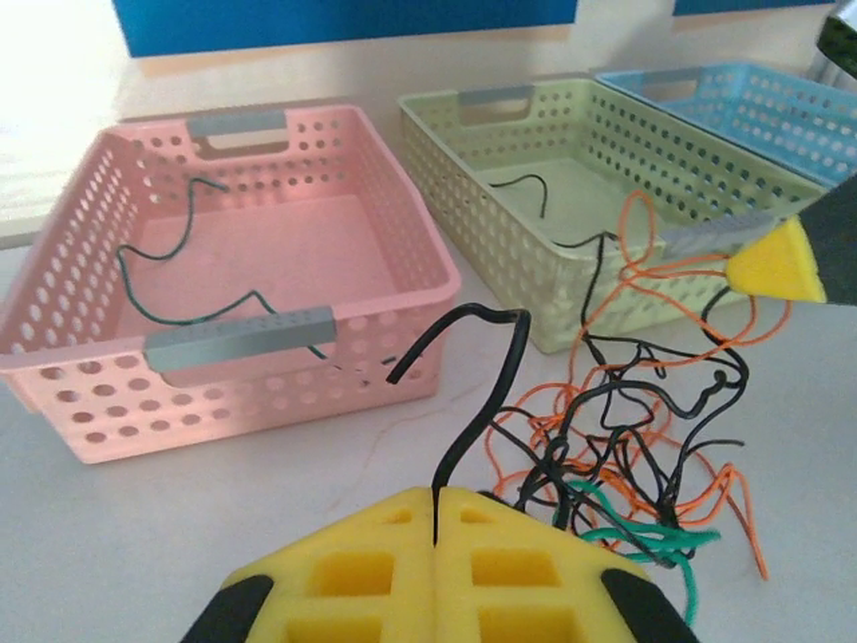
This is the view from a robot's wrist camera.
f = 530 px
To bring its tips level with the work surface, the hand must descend 14 cm.
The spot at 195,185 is 3 cm above the work surface.
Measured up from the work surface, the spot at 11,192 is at 3 cm.
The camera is 23 cm above the work surface.
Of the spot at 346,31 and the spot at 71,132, the spot at 71,132 is lower.
